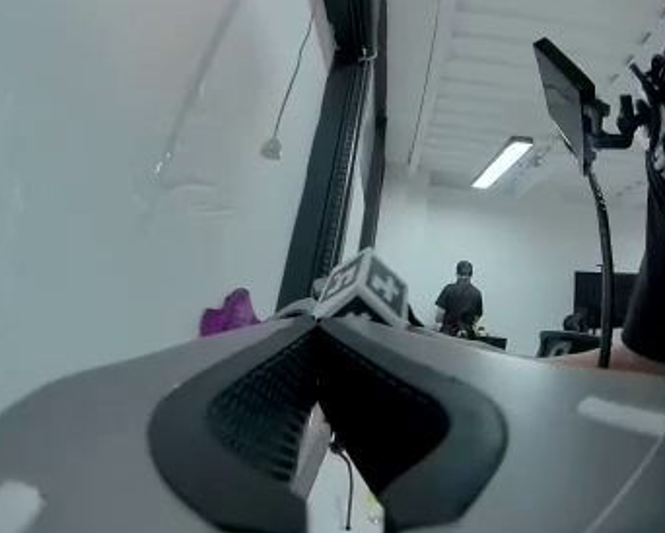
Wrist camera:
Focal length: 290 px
How much distance separates the camera from the cloth @ column 230, row 314?
Answer: 41.9 centimetres.
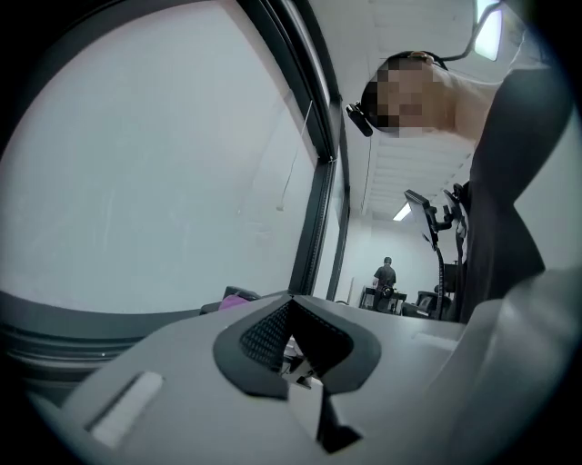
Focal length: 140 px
How much distance separates the camera from the spot at pixel column 201, row 269?
Answer: 24.7 centimetres.
